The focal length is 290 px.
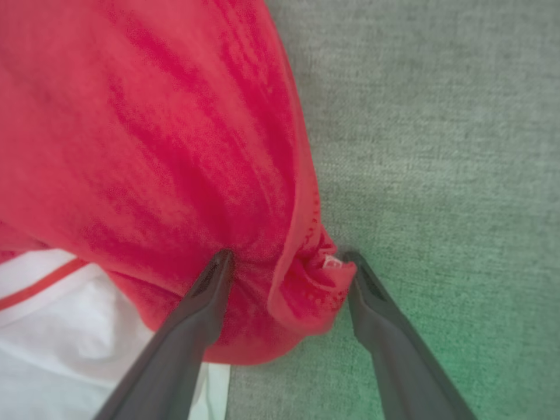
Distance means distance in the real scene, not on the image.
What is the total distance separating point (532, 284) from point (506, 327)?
1.6 centimetres

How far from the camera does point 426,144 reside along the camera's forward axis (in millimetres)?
90

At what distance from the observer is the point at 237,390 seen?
0.107 m

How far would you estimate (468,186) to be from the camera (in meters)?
0.089

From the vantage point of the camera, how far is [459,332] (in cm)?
9.0

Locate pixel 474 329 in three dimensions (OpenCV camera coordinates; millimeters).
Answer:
(62, 38, 90)

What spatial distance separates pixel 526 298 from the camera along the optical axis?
0.283 feet

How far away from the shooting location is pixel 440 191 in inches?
3.54

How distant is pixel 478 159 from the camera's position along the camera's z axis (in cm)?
8.8

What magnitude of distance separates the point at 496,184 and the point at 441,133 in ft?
0.075

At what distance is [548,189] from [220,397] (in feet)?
0.426

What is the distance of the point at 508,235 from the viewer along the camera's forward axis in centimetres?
8.6

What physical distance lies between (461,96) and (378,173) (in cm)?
3.4

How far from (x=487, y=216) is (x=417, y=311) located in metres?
0.037

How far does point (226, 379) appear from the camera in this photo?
0.107m

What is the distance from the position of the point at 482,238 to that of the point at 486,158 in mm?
25

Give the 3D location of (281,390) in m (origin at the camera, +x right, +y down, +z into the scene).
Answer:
(0.001, 0.065, 0.104)

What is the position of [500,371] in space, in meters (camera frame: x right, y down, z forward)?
(0.070, 0.051, 0.088)
